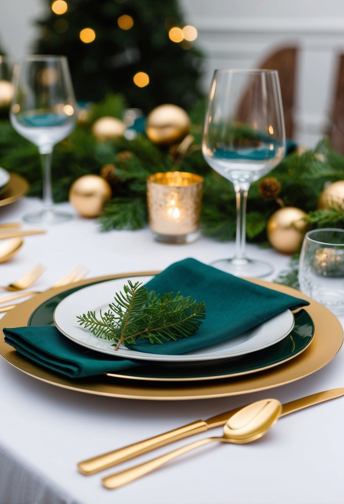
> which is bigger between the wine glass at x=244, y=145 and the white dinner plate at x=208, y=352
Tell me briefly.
Larger one: the wine glass.
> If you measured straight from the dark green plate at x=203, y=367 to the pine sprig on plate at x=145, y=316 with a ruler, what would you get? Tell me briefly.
Estimated: 0.075 m.
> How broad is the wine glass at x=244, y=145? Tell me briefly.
0.098 m, roughly.
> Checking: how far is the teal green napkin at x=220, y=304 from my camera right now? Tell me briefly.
0.876 m.
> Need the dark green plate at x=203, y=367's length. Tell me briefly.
0.234 m or so.
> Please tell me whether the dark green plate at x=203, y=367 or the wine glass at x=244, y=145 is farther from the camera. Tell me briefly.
My answer is the wine glass.
